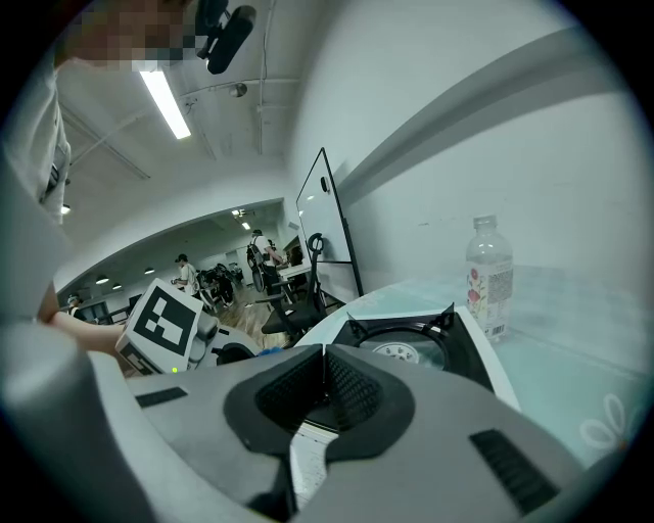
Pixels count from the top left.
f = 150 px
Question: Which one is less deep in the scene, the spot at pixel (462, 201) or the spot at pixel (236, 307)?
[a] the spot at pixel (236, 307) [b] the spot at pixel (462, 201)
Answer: [b] the spot at pixel (462, 201)

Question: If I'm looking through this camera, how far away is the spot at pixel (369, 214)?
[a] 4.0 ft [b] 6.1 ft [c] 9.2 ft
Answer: [a] 4.0 ft

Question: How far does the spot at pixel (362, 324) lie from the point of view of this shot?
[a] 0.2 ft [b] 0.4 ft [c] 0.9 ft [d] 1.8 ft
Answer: [c] 0.9 ft

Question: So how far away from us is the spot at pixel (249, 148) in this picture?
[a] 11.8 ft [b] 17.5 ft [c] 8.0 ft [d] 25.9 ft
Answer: [c] 8.0 ft

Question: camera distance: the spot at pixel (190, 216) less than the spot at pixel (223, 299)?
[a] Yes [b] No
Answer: [a] Yes

